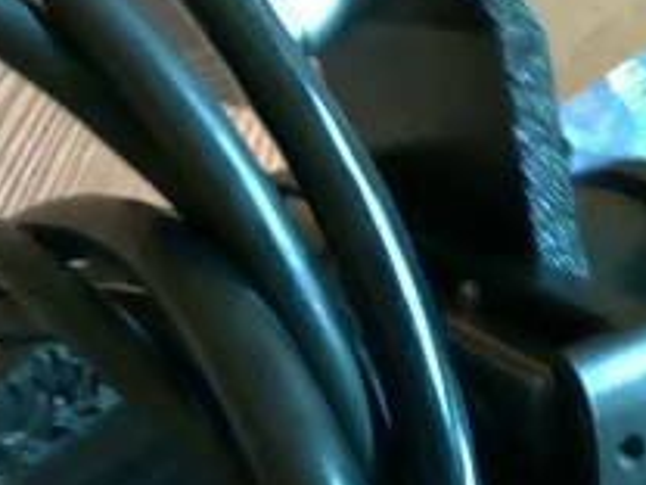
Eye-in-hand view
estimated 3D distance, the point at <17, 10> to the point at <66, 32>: 0.4cm
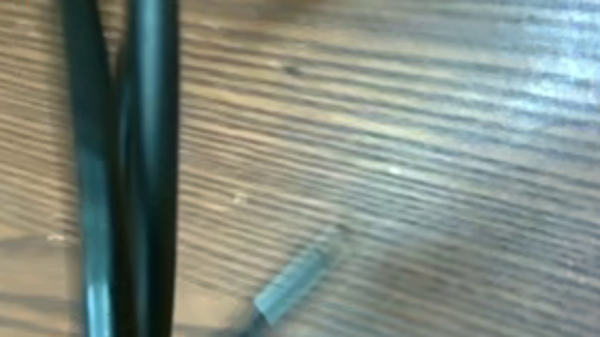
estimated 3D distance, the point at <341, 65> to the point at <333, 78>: 0.4cm
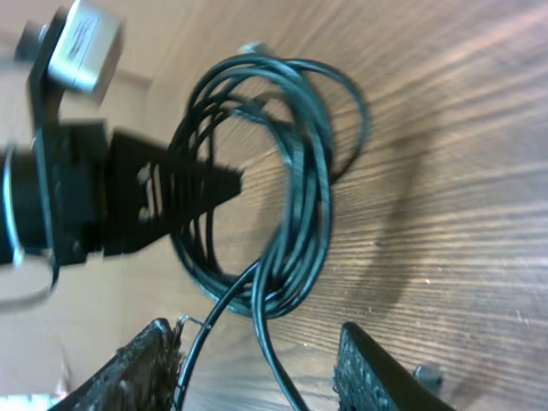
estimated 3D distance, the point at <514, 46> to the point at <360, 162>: 9.9cm
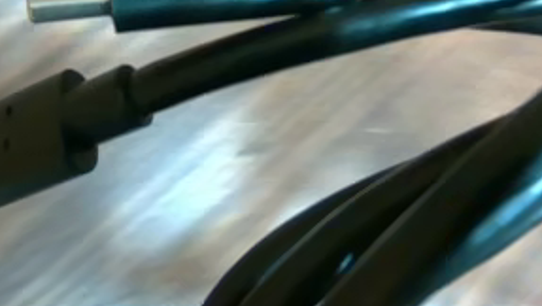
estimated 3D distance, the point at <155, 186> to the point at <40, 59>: 4.0cm
